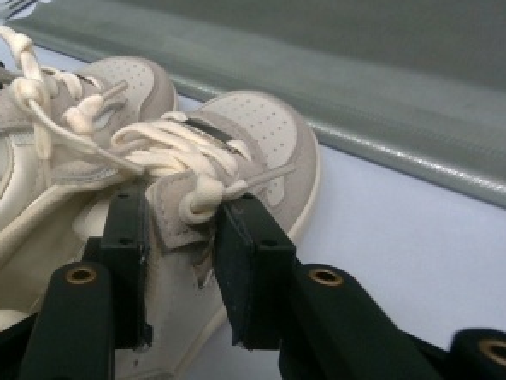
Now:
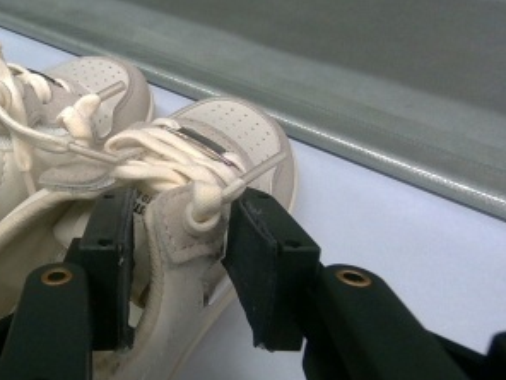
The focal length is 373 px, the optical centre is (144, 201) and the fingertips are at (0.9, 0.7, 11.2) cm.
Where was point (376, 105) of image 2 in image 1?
[429, 106]
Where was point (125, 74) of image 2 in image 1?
[150, 72]
